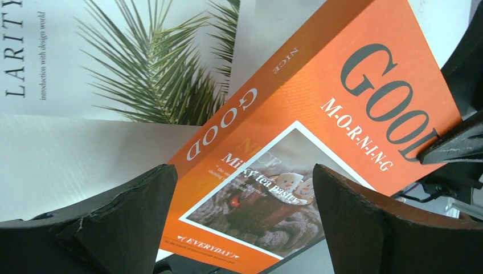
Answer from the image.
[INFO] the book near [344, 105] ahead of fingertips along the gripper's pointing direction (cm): 4.2
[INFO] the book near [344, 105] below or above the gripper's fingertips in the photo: above
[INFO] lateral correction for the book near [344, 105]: right
